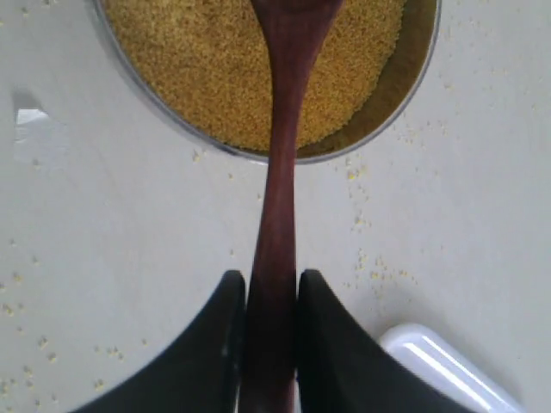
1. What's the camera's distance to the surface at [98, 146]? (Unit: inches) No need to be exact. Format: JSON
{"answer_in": 7}
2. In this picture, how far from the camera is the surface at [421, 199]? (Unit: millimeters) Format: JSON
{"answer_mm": 271}
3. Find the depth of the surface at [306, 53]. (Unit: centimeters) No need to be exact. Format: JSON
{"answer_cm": 12}
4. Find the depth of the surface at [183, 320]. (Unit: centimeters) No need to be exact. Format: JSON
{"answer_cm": 21}
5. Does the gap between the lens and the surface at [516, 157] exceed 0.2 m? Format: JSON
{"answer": true}
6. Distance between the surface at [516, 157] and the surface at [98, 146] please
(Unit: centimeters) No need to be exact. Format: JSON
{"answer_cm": 28}
